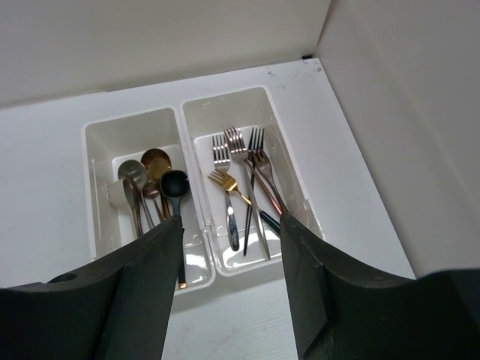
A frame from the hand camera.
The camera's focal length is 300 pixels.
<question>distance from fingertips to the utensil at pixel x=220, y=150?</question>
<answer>37.0 cm.</answer>
